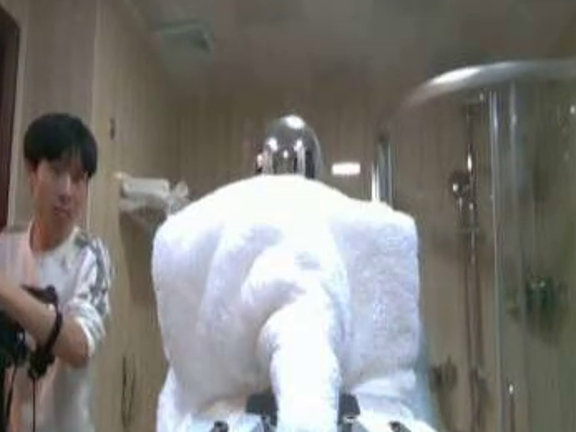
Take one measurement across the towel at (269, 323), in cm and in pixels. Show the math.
Physical span ≈ 12.1 cm
Edges: (160, 323), (419, 323)
Span in pixels = 419 - 160 = 259 px
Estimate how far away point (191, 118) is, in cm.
302.5
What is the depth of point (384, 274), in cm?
25.0
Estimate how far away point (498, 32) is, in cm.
248.9
